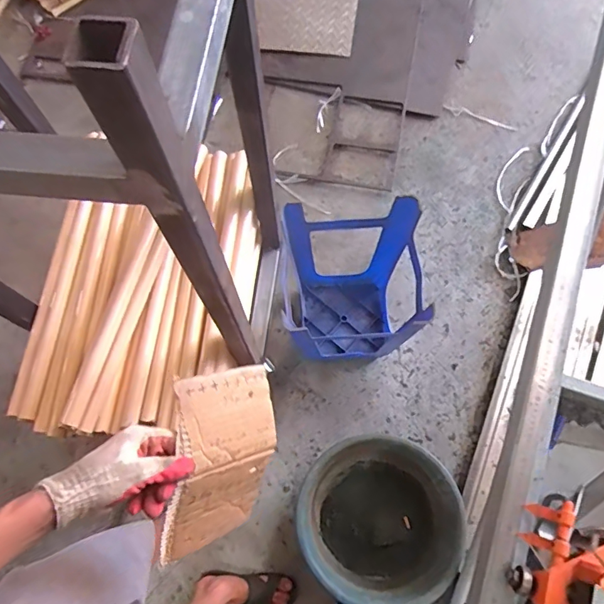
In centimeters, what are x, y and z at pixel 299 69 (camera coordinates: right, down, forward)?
(-1.2, -84.7, 174.5)

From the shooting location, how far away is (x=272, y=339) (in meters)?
1.440

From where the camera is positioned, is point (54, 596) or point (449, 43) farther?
point (449, 43)

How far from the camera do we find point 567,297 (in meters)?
0.803

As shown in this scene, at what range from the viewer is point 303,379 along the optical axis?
138.6cm

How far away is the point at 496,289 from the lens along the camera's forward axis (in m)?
1.479

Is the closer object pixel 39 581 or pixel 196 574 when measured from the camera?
pixel 39 581

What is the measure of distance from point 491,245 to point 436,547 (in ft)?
2.999

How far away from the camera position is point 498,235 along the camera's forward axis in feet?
5.050

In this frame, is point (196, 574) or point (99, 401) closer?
point (99, 401)

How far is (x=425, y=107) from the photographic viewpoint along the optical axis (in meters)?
1.699

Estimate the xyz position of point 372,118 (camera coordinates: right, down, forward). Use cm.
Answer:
(25.1, -65.6, 171.4)

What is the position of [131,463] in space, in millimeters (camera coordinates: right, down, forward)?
(-181, 172, 490)

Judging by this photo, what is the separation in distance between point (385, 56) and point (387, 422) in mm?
1308

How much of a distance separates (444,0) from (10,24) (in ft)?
5.545

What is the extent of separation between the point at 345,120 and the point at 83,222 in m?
1.106

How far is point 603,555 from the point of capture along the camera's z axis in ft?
2.014

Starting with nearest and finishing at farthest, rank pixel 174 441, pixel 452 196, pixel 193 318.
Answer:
pixel 174 441 < pixel 193 318 < pixel 452 196

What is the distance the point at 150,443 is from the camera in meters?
0.520

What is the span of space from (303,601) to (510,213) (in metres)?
1.315

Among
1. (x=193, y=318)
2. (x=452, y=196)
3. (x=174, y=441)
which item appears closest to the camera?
(x=174, y=441)

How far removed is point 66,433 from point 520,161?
1.585 m

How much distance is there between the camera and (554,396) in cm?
74.8
